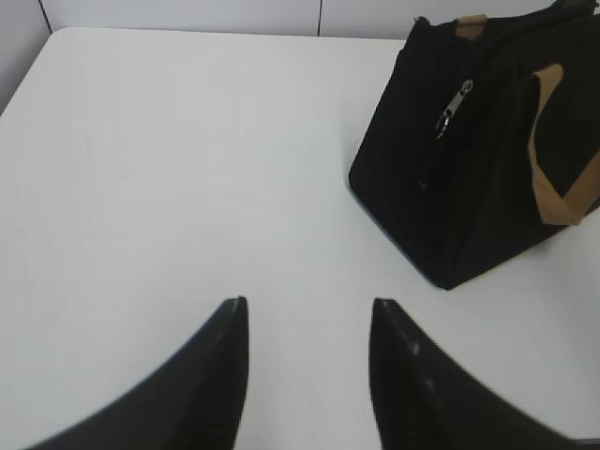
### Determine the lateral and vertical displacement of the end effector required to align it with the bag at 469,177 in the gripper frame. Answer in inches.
right by 4.9 in, down by 1.2 in

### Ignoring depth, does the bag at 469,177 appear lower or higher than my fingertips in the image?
higher

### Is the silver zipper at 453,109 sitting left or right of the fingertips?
right

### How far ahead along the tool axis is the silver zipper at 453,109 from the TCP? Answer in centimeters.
roughly 24.9 cm

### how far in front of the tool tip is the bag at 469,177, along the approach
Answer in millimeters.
roughly 233 mm

